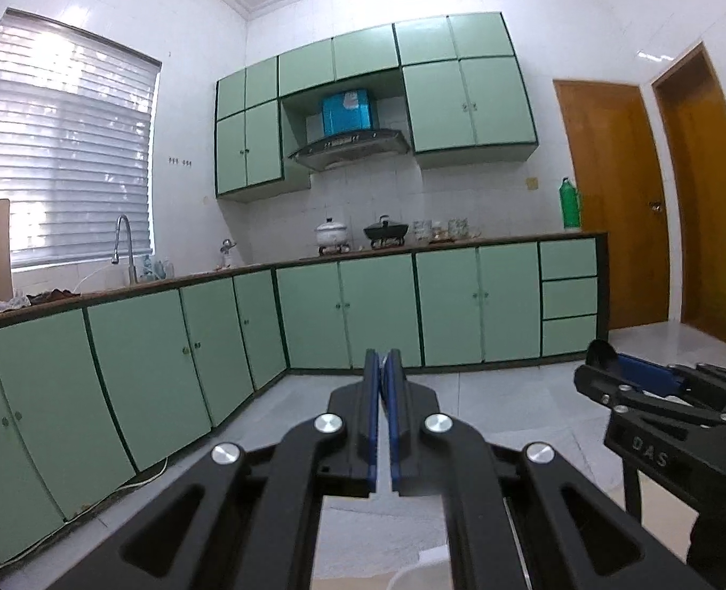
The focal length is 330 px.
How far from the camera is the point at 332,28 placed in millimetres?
2299

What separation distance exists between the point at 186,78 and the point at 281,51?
1.074 m

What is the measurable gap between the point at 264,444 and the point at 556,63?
3.288 m

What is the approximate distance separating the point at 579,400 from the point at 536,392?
0.244 meters

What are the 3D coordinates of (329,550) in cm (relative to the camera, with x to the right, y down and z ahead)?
(-10.7, 73.7, 72.9)

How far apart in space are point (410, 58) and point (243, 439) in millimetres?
2457

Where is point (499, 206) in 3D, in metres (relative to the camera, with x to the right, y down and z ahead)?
(0.999, -0.648, 2.200)

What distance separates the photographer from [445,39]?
165.4 cm

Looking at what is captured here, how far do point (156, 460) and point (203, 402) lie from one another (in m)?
0.399

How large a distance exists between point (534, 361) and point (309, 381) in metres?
1.448

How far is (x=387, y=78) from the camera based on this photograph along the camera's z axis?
1.935 m

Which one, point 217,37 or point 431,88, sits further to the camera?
point 217,37

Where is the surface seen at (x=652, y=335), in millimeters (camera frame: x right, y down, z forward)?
(2122, 337, 1708)

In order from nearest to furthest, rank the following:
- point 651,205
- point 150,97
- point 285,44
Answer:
1. point 150,97
2. point 651,205
3. point 285,44

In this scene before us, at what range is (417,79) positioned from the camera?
1771 millimetres

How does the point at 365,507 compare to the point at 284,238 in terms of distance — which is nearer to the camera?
the point at 365,507

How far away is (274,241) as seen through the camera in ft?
9.070

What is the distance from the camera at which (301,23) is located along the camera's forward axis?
2.373 meters

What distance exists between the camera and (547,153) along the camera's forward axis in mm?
2015

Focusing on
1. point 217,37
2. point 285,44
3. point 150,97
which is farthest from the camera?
point 285,44

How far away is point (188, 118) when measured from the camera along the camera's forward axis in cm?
197.0

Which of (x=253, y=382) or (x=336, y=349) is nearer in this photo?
(x=253, y=382)

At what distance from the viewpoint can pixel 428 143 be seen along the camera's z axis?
1836mm
